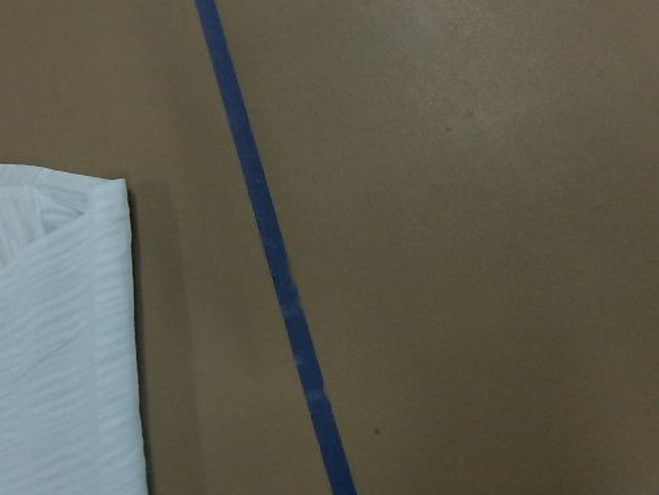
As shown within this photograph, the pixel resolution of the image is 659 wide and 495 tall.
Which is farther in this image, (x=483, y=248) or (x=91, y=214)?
(x=91, y=214)

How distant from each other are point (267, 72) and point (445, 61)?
0.08 m

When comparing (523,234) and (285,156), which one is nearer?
(523,234)

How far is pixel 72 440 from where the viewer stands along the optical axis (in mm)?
283

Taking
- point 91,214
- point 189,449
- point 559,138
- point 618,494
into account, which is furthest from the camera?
point 91,214

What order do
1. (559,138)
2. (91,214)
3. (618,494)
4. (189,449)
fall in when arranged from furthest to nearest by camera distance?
1. (91,214)
2. (189,449)
3. (559,138)
4. (618,494)

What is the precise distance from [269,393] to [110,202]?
11.7 cm

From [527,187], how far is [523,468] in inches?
4.46

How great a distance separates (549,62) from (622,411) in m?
0.15

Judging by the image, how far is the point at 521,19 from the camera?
25.9 centimetres

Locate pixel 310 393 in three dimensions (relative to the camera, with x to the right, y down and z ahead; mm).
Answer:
(-8, 63, 265)

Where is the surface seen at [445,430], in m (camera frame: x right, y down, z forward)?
(0.048, 0.075, 0.248)

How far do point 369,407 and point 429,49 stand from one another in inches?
6.28

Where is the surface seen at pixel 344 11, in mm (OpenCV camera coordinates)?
(7, -111, 282)

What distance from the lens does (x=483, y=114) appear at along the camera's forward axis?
0.848 feet

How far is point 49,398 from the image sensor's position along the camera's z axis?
0.29m

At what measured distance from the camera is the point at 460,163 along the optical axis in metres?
0.26

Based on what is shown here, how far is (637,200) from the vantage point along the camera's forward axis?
0.24 meters

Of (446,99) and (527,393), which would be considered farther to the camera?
(446,99)

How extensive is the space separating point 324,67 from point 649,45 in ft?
0.46

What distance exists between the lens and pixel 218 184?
28.8 cm

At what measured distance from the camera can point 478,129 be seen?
0.26 m

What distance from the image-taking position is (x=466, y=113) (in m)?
0.26
